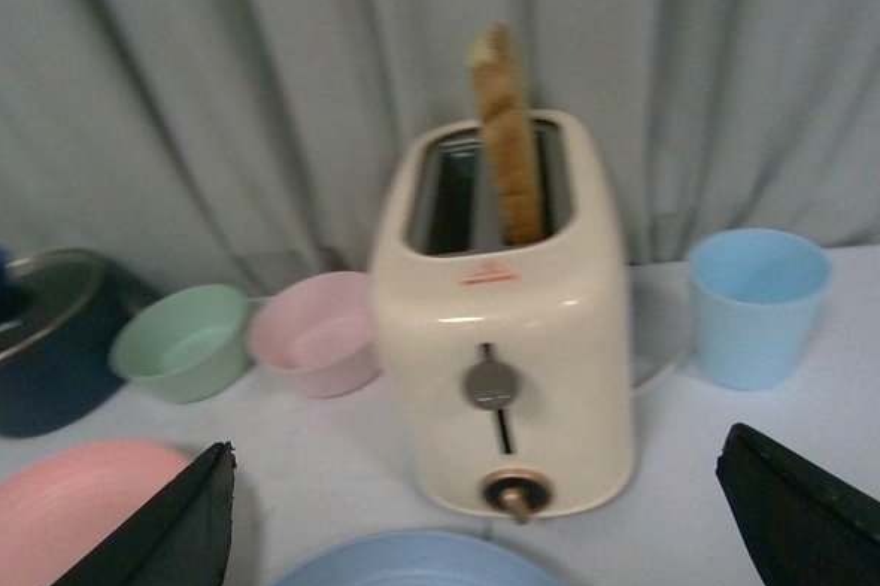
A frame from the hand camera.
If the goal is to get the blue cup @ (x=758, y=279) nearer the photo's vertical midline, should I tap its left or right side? right
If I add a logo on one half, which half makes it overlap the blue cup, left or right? right
